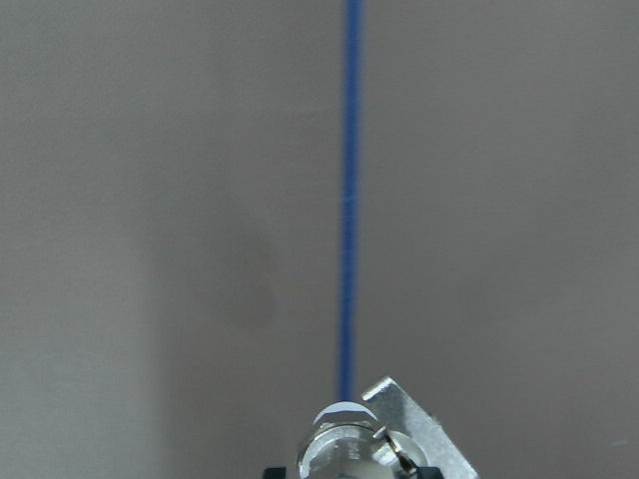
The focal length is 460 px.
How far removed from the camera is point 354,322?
310mm

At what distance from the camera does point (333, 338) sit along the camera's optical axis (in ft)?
1.025

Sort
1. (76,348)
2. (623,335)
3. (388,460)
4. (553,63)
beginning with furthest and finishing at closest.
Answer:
(76,348) > (623,335) > (553,63) > (388,460)

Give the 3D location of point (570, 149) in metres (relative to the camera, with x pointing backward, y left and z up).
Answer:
(-0.289, -0.157, 0.058)

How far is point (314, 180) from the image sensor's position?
0.299 meters

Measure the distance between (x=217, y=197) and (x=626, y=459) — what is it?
329 millimetres

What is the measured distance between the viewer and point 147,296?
12.42 inches

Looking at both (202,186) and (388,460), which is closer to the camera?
(388,460)

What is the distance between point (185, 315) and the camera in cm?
31.6

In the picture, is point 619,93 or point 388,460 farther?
point 619,93

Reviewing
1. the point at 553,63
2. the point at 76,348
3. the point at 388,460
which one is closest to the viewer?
the point at 388,460

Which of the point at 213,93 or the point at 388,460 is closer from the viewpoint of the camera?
the point at 388,460

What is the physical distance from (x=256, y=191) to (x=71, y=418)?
21.3 centimetres

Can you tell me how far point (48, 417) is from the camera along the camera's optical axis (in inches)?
13.08

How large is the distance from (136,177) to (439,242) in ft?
0.667

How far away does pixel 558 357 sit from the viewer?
12.07 inches

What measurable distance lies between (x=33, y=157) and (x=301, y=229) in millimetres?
184

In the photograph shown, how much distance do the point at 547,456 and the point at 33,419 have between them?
14.32 inches

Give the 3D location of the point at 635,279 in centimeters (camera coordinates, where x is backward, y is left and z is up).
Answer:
(-29.8, -20.4, -2.5)

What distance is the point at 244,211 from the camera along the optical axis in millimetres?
304

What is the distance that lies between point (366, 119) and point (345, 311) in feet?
0.413

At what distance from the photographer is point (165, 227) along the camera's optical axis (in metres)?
0.308

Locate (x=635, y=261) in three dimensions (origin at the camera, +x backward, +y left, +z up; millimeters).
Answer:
(-296, -203, -13)
